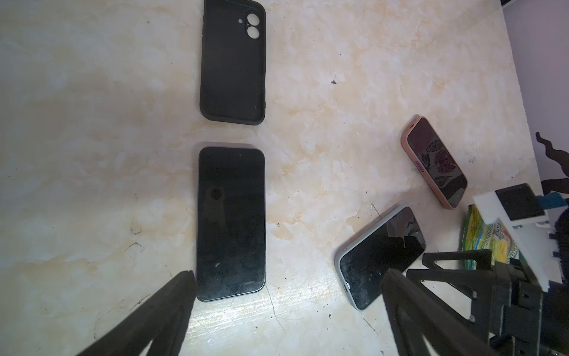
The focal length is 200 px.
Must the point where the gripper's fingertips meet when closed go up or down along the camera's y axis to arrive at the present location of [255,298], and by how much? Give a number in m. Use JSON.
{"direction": "down", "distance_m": 0.082}

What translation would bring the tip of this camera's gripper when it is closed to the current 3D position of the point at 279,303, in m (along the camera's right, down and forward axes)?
(-0.009, 0.092, 0.133)

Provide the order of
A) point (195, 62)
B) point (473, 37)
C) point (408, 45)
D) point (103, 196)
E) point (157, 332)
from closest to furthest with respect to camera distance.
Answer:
point (157, 332) → point (103, 196) → point (195, 62) → point (408, 45) → point (473, 37)

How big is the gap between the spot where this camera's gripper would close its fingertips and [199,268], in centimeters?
14.1

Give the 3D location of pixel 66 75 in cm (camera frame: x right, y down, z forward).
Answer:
(-20.7, -8.2, 18.6)

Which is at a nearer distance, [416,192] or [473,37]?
[416,192]

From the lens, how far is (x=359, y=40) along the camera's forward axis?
0.326 metres

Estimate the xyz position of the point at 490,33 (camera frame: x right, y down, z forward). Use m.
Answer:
(0.503, -0.317, 0.492)

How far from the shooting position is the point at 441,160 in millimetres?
342

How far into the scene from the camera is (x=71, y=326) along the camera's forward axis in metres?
0.166

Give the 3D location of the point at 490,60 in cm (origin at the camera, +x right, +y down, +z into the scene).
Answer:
(48.6, -24.3, 47.3)

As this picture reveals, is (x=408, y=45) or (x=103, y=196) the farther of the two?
(x=408, y=45)

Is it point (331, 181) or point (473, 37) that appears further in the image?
point (473, 37)

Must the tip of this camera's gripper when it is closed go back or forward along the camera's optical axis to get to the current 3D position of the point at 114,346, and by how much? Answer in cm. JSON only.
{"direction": "back", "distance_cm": 4.1}

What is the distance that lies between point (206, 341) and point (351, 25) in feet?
1.444

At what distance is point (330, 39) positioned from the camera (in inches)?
12.02

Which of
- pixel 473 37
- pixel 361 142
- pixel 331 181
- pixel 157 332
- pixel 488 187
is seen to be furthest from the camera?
pixel 473 37

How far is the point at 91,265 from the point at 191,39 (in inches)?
9.29

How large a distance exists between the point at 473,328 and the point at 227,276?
24.1 cm

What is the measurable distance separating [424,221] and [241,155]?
1.013 ft

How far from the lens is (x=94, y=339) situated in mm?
169

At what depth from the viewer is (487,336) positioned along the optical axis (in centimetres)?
17.6

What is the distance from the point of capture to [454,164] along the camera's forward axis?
353mm

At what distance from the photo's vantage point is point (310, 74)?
0.283 metres

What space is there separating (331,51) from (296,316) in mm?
340

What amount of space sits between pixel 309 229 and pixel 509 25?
0.829m

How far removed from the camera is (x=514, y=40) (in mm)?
562
